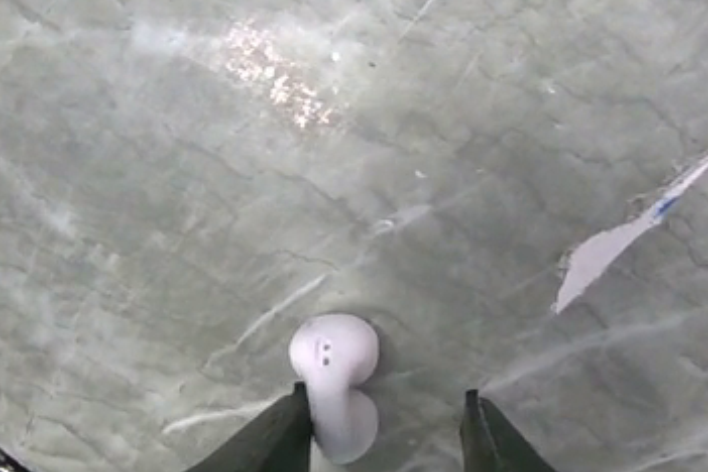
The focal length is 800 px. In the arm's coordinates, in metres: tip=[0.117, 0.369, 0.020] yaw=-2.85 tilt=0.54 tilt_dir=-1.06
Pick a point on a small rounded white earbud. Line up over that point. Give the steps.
Small rounded white earbud: pixel (337, 345)
Where the gripper would land: (389, 398)
Offset right in the image: about -0.009 m
Offset up in the image: about 0.013 m
Image right, in the arm's axes = (cos(yaw), sin(yaw)) = (cos(-2.85), sin(-2.85)) = (-0.958, -0.287)
Image up, in the arm's axes = (-sin(yaw), cos(yaw)) = (0.287, -0.958)
Move = offset right * image right + offset up * image up = -0.009 * (-0.958, -0.287) + 0.013 * (0.287, -0.958) = (0.012, -0.010) m
Goal = tip + move = (0.117, 0.369) + (0.012, -0.010) = (0.129, 0.359) m
Distance to move = sqrt(0.012^2 + (-0.010)^2) = 0.016 m
Lined up to begin with (within 0.02 m)? 0.016 < 0.02, so yes
